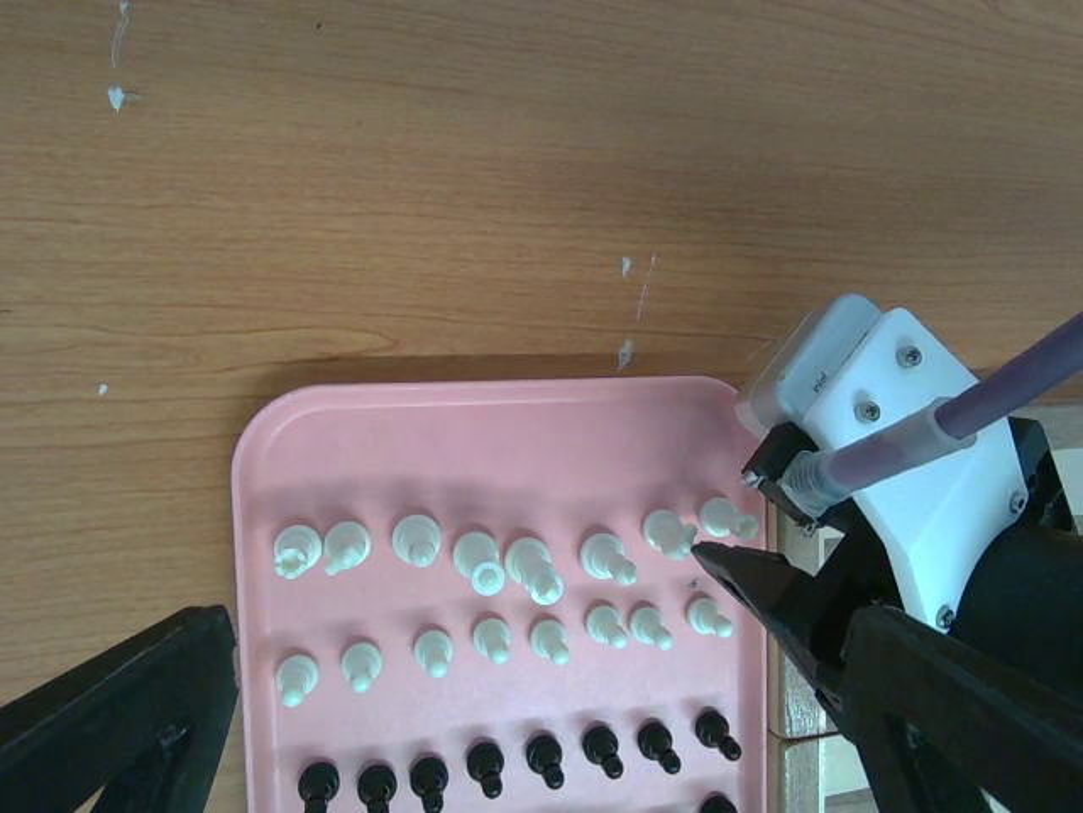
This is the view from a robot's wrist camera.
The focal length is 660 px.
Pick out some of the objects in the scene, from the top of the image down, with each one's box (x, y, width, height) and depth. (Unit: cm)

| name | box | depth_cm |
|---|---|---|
| pink tray | [232, 378, 535, 435] | 29.6 |
| white plastic fitting | [393, 515, 49, 52] | 25.9 |
| white plastic fitting | [323, 522, 49, 54] | 25.0 |
| white plastic fitting | [274, 525, 49, 54] | 25.0 |
| white plastic fitting | [452, 532, 54, 64] | 26.6 |
| white plastic fitting | [580, 534, 58, 52] | 27.9 |
| white plastic fitting | [504, 537, 61, 69] | 26.9 |
| white plastic fitting | [585, 603, 43, 47] | 28.2 |
| white plastic fitting | [629, 605, 44, 45] | 28.6 |
| white plastic fitting | [530, 618, 40, 48] | 27.5 |
| white plastic fitting | [472, 618, 39, 48] | 27.0 |
| white plastic fitting | [415, 630, 39, 48] | 26.6 |
| white plastic fitting | [342, 642, 40, 51] | 26.0 |
| white plastic fitting | [276, 654, 44, 54] | 25.4 |

